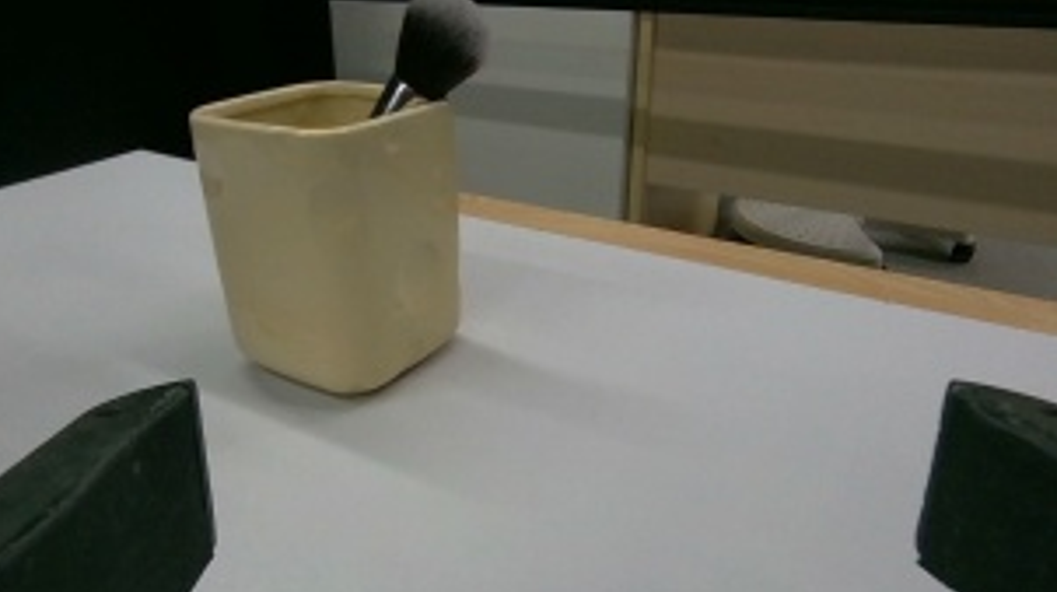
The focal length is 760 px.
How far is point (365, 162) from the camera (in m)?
0.263
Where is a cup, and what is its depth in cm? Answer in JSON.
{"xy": [330, 180], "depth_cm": 26.0}
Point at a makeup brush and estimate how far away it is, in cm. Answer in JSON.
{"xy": [442, 33], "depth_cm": 28.2}
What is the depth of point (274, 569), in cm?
22.9
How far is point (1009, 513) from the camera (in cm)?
6.9
